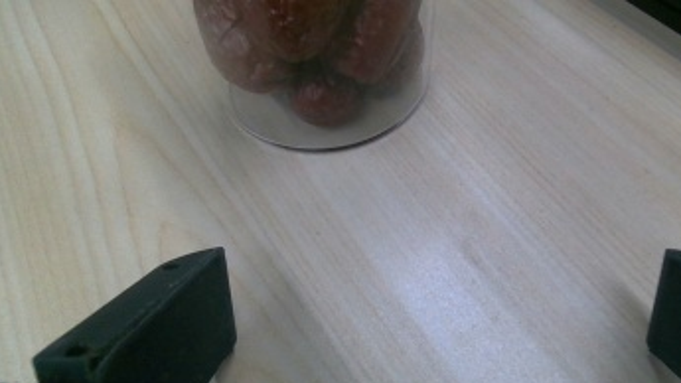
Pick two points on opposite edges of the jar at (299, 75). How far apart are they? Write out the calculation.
Actual size ≈ 5.5 cm
Endpoints: (224, 75), (427, 75)
Size in pixels = 427 − 224 = 203 px
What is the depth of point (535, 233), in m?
0.108
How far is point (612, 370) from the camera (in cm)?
9.3
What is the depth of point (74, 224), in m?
0.110
